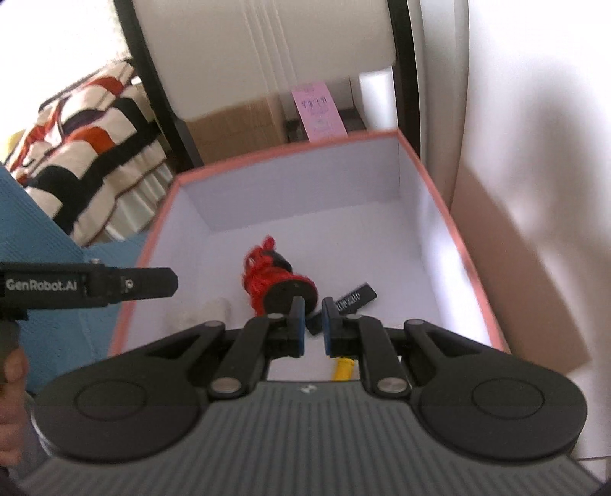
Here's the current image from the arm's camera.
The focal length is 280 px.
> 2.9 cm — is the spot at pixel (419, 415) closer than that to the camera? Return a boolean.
false
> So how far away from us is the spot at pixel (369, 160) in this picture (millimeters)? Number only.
340
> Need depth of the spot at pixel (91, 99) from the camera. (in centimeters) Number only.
66.2
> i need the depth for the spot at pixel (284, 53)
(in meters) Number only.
0.255
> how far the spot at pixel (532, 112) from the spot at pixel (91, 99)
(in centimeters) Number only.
113.2
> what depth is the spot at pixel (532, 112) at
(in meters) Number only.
0.160
